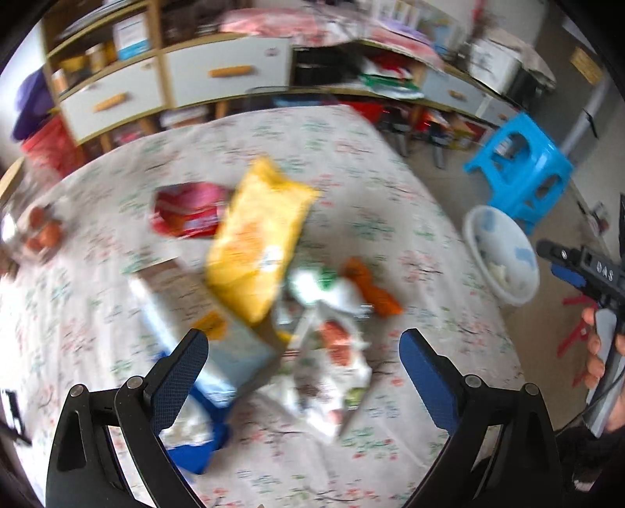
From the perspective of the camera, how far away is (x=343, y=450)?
152mm

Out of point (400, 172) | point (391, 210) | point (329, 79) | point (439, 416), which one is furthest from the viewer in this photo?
point (329, 79)

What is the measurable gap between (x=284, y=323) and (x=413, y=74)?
1.06 metres

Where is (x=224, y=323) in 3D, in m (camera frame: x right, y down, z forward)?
(-0.059, 0.044, 0.163)

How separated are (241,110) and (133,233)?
71.1cm

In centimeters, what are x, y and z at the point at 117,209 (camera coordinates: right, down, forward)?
(-23.3, -6.6, 22.4)

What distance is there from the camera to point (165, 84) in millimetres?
467

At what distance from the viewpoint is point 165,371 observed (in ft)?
0.23

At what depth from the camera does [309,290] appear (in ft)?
0.59

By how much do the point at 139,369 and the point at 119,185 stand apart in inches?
9.44

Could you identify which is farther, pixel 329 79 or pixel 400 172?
pixel 329 79

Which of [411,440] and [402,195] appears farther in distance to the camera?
[402,195]

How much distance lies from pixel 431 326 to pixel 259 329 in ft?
0.54

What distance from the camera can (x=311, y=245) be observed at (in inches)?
9.30

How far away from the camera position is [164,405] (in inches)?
2.41

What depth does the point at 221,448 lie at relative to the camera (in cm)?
14.0

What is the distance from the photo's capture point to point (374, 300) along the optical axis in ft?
0.67
